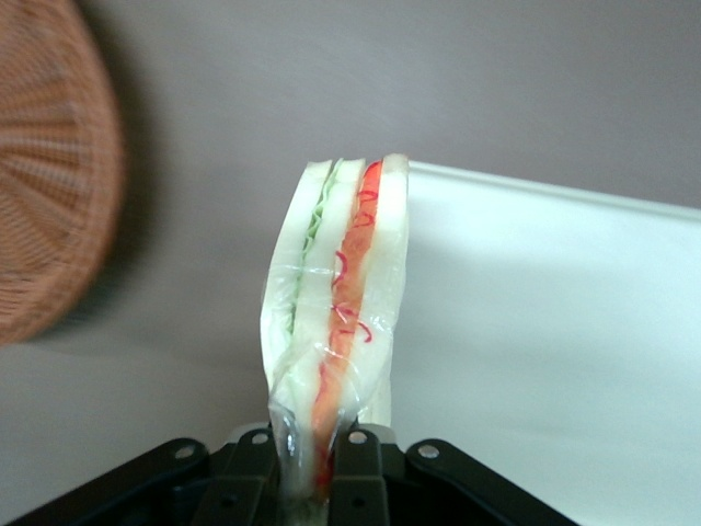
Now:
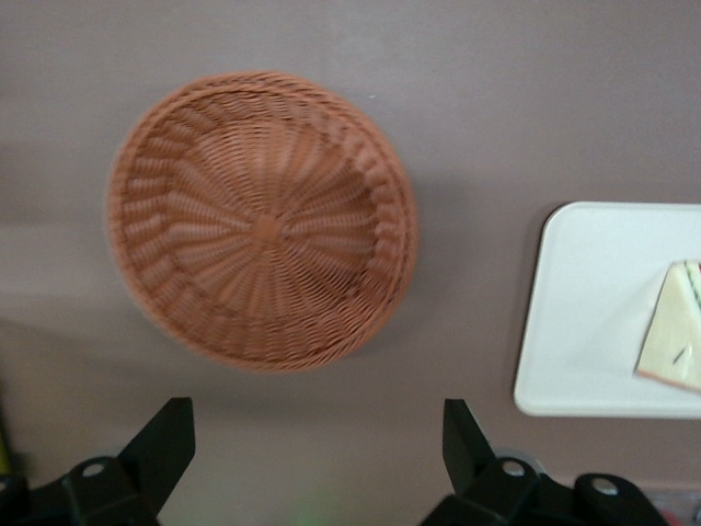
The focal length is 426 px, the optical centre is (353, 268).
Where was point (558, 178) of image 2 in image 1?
[381, 126]
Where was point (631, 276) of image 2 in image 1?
[492, 301]
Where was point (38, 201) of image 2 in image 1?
out of view
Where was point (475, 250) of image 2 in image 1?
[260, 222]
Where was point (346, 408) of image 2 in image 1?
[82, 432]
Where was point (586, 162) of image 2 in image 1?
[424, 108]
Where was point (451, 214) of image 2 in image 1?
[225, 161]
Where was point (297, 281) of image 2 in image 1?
out of view
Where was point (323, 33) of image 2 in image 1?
out of view
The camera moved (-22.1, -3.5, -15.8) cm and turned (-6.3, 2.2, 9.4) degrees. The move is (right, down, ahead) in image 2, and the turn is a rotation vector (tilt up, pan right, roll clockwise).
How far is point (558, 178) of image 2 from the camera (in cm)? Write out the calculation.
Same point in image 1: (381, 126)
Lens distortion: small
With the camera's turn undone = (381, 126) rotated by (6.3, -2.2, -9.4) degrees = (337, 71)
Disparity in x = 337 − 558 = -221 px
Pixels from centre = 337 − 353 = -16 px
Depth = (focal length × move right − pixels from centre × move ahead) ÷ disparity = (426 × (-22.1) − (-16) × (-15.8)) ÷ (-221) = (-9414.6 − 252.8) ÷ (-221) = -9667.4 ÷ (-221) = 43.7 cm
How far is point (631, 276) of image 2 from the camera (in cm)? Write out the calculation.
Same point in image 1: (492, 301)
Lens distortion: small
With the camera's turn undone = (492, 301) rotated by (6.3, -2.2, -9.4) degrees = (474, 233)
Disparity in x = 474 − 631 = -157 px
Pixels from centre = 474 − 353 = 121 px
Depth = (focal length × move right − pixels from centre × move ahead) ÷ disparity = (426 × (-22.1) − 121 × (-15.8)) ÷ (-157) = (-9414.6 − (-1911.8)) ÷ (-157) = -7502.8 ÷ (-157) = 47.8 cm
